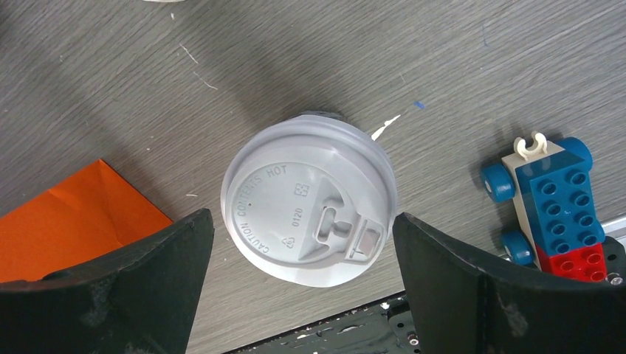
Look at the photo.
what is distance of the point at <351, 306> to the camera
Use a full sentence. The range from the camera to the point at <351, 306> is 31.3 cm.
Distance of the point at <219, 304> from the lens? Use a full sentence. The range from the camera to the point at <219, 304> is 32.7 cm.
How far do you reckon the point at <576, 69> is from the point at <98, 16>? Use a full sentence. In the real scene, the point at <576, 69> and the point at <98, 16> are separated by 32.4 cm, point to point.
